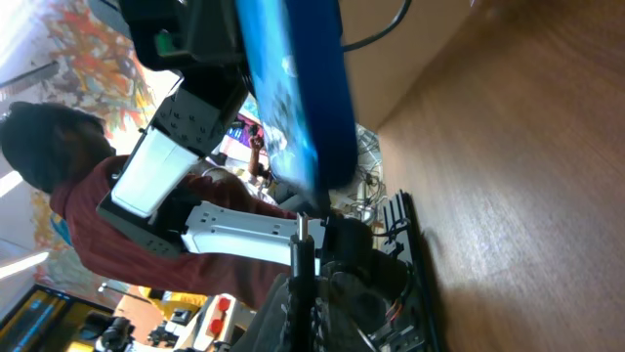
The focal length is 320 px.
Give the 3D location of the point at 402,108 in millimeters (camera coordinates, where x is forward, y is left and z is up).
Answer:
(827, -243, 176)

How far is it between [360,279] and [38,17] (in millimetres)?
3112

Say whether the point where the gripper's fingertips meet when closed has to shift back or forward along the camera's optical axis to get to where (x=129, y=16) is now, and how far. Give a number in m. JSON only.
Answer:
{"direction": "forward", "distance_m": 0.043}

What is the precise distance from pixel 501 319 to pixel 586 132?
227 mm

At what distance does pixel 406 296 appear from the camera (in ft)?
1.452

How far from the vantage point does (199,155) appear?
31.1cm

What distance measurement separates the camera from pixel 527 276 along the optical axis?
0.335 metres

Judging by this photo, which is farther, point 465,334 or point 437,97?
point 437,97

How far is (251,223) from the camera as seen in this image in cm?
43.0

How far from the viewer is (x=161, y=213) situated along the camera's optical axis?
0.424 m

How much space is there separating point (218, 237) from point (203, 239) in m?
0.021

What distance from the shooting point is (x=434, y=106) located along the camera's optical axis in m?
0.688

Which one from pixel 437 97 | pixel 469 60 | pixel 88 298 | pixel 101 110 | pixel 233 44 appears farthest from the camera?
pixel 88 298

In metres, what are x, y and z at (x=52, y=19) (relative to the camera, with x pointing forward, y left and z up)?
(2.341, 1.920, 1.164)

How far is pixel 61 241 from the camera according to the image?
3.389 metres

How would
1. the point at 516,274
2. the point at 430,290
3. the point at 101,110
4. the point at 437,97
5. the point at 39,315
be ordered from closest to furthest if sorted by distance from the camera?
the point at 516,274 → the point at 430,290 → the point at 437,97 → the point at 101,110 → the point at 39,315

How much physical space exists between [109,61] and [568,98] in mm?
2941

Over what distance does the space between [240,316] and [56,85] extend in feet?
8.283

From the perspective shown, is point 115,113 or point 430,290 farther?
point 115,113

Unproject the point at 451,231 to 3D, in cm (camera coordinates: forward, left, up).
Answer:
(46.8, -21.0, -8.3)

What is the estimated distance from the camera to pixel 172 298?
2189 millimetres

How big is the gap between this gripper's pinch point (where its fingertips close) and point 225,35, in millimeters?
103

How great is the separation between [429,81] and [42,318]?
180.06 inches

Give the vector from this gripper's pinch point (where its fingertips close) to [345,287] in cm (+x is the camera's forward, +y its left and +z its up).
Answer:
(34.2, -4.9, -12.0)

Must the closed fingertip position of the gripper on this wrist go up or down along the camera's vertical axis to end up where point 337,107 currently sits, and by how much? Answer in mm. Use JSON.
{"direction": "up", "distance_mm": 43}

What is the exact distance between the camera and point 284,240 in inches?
16.46

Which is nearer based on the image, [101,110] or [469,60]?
[469,60]
